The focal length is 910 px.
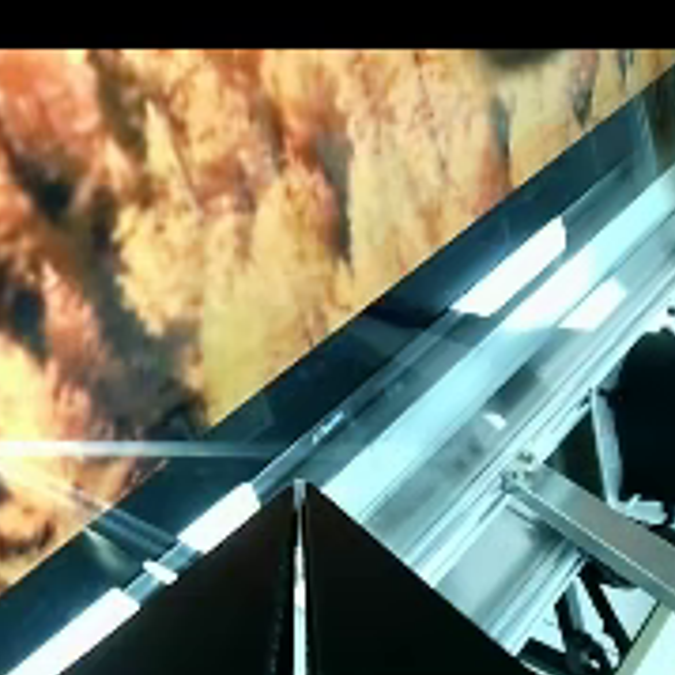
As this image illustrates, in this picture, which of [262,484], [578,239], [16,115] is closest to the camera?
[16,115]

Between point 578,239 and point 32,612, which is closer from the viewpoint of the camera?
point 32,612

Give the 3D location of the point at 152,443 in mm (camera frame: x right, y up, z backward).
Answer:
(-91, -52, -443)

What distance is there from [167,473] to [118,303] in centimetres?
9.4

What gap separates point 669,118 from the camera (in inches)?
31.33

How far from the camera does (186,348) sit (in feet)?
1.473

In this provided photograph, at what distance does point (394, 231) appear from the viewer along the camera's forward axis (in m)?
0.553

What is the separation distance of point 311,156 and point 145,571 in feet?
0.770

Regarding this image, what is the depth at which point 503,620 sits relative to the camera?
692 millimetres

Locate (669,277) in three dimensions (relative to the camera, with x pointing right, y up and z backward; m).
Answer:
(0.294, 0.053, -0.821)

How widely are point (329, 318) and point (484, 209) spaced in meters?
0.158

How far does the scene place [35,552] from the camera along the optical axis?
0.402m

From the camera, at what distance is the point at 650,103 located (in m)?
0.769

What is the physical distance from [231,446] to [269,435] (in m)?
0.027

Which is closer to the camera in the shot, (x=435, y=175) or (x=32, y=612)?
(x=32, y=612)

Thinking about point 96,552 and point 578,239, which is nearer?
point 96,552

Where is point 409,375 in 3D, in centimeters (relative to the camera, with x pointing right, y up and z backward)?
(4.6, -2.4, -58.1)

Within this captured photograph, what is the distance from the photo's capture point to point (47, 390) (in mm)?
395

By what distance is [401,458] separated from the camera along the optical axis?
0.575 meters

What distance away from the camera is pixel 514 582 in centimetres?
70.3

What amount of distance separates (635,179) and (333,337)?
365mm

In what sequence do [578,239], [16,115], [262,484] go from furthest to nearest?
[578,239] > [262,484] > [16,115]

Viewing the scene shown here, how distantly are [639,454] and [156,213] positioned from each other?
0.486 metres
